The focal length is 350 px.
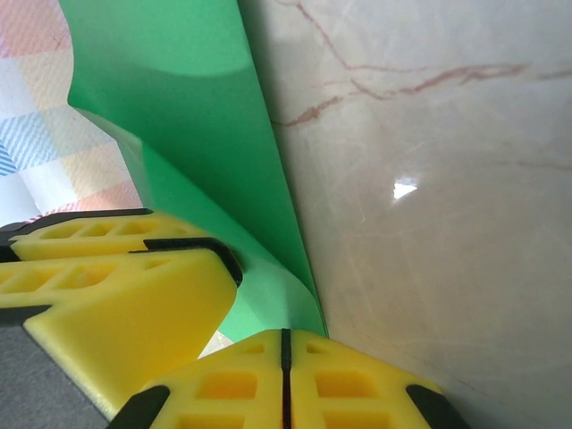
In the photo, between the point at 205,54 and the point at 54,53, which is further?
the point at 54,53

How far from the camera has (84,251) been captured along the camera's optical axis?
9.4cm

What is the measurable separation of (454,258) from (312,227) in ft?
0.09

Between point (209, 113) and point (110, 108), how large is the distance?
54mm

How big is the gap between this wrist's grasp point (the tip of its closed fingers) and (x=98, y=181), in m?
0.14

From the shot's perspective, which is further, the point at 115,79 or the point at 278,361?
the point at 115,79

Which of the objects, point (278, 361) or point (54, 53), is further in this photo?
point (54, 53)

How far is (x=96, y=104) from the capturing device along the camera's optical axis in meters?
0.11

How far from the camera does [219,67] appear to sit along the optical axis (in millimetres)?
62

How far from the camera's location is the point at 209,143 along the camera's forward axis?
7.5 centimetres

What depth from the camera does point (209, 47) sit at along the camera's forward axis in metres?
0.06

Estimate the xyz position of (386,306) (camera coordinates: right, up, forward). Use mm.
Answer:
(19, -16, 63)

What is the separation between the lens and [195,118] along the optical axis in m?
0.07

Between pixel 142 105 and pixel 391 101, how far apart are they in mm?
68

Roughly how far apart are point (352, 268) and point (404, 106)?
3.2cm

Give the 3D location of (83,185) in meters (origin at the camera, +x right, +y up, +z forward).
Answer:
(-0.124, 0.019, 0.218)

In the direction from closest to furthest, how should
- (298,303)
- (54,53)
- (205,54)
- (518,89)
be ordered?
(518,89), (205,54), (298,303), (54,53)

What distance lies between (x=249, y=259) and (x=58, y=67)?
126mm

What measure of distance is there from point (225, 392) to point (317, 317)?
0.03 metres

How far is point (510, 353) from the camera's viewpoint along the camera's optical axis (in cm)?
4.9

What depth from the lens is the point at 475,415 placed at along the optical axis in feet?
0.19

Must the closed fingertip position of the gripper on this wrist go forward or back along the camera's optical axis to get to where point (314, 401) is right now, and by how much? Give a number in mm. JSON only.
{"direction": "back", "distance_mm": 35}

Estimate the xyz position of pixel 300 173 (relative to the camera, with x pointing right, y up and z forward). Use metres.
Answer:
(0.003, 0.008, 0.064)

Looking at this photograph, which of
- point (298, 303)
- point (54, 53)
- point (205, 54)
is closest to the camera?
point (205, 54)

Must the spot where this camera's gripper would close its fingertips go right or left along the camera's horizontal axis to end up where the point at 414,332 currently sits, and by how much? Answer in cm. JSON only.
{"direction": "right", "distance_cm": 2.2}

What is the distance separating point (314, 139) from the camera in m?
0.06

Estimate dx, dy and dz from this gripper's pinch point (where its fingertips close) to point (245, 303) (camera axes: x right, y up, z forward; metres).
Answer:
(-0.013, 0.008, 0.015)
